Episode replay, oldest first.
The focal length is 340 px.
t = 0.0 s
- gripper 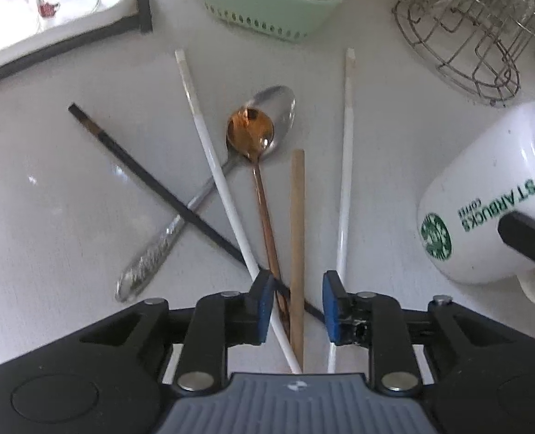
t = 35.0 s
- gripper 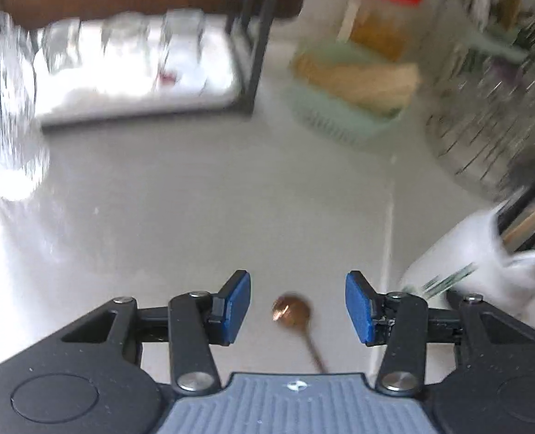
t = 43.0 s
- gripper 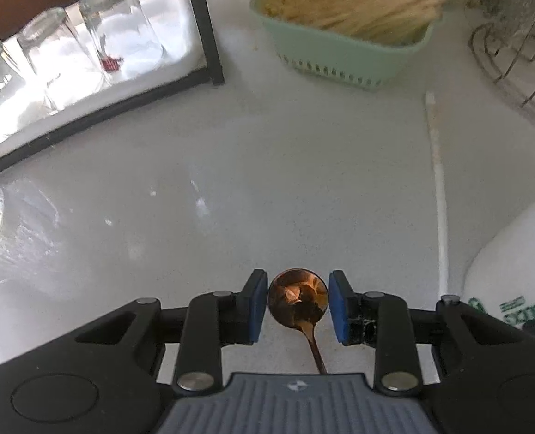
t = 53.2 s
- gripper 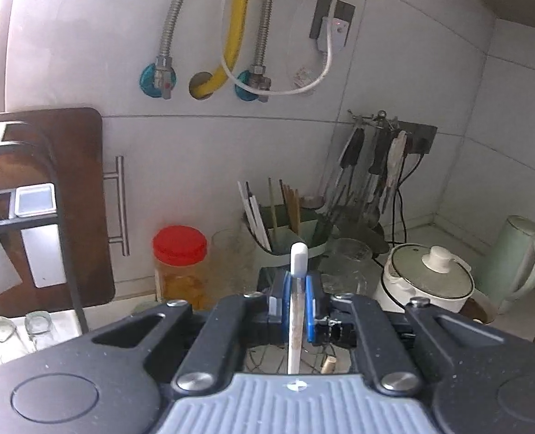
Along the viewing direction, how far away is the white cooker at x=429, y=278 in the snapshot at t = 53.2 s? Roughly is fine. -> 542 millimeters
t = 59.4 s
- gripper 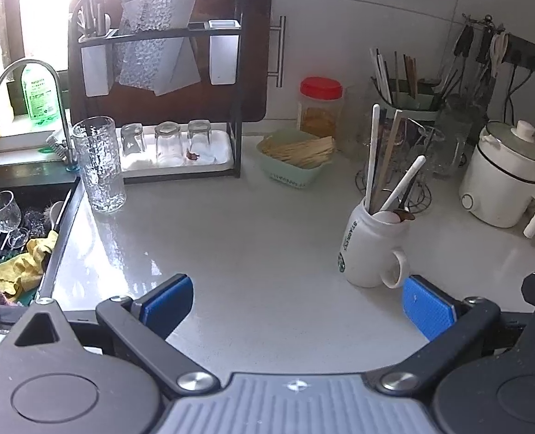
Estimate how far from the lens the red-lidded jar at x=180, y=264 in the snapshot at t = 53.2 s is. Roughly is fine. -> 543 millimeters
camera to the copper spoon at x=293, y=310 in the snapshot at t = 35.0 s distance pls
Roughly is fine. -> 276 millimeters
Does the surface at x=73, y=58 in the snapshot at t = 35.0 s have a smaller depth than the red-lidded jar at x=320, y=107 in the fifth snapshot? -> Yep
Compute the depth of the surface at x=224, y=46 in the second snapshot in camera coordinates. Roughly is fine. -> 422 millimeters
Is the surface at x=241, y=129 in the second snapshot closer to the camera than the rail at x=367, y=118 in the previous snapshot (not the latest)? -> Yep
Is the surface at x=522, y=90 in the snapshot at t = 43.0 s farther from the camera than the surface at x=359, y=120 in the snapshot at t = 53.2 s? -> Nope
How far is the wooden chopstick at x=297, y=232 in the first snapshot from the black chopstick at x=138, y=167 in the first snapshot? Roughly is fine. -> 107 millimeters
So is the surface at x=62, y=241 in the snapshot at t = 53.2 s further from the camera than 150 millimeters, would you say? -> Yep
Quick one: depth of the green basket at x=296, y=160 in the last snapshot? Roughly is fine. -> 671 millimeters
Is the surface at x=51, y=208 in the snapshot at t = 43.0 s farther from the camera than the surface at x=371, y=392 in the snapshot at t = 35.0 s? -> Yep
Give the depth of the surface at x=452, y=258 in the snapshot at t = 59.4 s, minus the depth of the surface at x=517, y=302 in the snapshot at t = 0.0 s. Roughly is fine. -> 353 millimeters
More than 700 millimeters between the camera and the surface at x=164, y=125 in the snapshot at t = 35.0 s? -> Nope
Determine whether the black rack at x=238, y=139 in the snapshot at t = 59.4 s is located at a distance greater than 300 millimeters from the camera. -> Yep
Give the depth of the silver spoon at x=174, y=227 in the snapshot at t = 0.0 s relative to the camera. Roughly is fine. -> 203 millimeters
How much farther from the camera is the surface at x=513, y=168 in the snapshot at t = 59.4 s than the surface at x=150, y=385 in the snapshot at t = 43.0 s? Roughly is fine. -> 484 millimeters
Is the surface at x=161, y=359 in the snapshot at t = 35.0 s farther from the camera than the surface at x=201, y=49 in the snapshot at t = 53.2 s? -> Nope
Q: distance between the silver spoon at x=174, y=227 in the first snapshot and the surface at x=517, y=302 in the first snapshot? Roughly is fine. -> 257 millimeters
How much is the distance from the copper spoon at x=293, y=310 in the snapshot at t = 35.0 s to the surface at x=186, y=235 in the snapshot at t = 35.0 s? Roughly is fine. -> 111 millimeters
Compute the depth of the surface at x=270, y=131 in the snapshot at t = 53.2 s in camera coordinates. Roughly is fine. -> 629 millimeters
